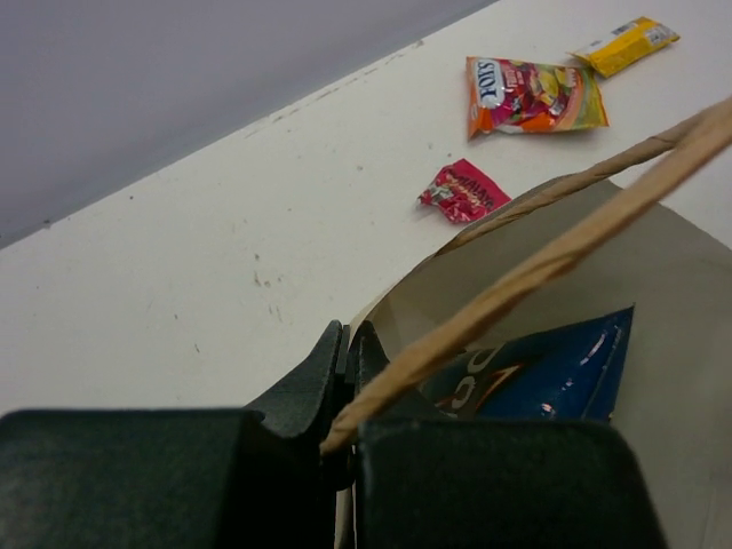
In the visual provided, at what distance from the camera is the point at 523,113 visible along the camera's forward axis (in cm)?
51.0

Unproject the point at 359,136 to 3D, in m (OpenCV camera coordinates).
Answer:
(-0.017, -0.180, 0.568)

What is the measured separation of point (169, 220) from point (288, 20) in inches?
11.66

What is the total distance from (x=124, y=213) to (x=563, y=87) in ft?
1.860

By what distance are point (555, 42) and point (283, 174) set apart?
1.344 ft

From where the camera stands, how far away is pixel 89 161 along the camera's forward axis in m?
0.574

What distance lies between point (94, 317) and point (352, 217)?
311 mm

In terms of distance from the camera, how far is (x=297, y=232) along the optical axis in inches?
20.11

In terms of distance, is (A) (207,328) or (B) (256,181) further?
(B) (256,181)

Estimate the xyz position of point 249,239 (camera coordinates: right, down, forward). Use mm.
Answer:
(-143, -45, 516)

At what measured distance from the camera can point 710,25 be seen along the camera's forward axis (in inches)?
22.60

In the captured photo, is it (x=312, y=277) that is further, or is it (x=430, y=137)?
(x=430, y=137)

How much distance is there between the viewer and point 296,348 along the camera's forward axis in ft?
1.461

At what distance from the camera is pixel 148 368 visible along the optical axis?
1.499 ft

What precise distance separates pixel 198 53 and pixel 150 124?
113 millimetres

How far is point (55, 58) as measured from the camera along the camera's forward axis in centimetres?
47.4

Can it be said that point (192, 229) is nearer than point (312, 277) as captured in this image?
No

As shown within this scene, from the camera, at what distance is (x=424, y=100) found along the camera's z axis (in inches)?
22.92

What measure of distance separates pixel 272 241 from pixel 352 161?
0.142 meters

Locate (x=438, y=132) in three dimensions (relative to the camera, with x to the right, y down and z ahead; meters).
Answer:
(0.081, -0.181, 0.553)

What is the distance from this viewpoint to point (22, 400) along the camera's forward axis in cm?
45.9
